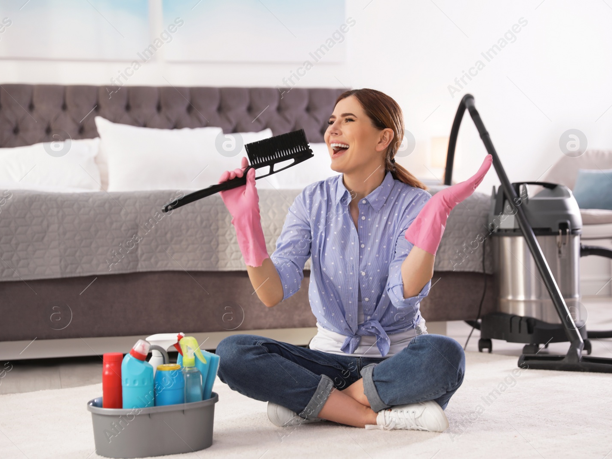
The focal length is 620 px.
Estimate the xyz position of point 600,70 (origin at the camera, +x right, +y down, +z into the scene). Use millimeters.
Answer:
(2162, -1168, 4513)

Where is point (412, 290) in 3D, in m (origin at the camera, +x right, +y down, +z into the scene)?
(0.22, 0.13, 1.27)

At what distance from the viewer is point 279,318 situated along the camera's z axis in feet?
7.30

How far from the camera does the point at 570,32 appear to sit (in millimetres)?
4436

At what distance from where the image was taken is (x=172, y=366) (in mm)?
1172

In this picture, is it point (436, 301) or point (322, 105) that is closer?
point (436, 301)

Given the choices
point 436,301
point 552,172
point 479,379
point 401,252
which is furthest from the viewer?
point 552,172

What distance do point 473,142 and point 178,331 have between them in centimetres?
282

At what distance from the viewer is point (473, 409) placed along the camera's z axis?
5.01 ft

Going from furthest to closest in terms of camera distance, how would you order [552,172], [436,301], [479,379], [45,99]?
[552,172] > [45,99] > [436,301] > [479,379]

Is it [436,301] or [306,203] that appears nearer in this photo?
[306,203]

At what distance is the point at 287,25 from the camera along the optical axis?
3.96 metres

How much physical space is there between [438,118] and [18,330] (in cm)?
304

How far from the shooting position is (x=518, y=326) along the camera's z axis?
86.6 inches

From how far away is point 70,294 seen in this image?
209 cm

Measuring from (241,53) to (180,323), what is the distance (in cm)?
228

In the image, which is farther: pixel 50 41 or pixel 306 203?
pixel 50 41

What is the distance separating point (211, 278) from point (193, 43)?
2181 mm

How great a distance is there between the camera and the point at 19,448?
4.18ft

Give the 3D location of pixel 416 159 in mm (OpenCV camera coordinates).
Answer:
(746, -475, 4184)

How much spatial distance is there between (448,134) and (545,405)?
2.84 metres

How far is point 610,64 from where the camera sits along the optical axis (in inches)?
178

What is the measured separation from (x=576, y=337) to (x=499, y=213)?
0.51m
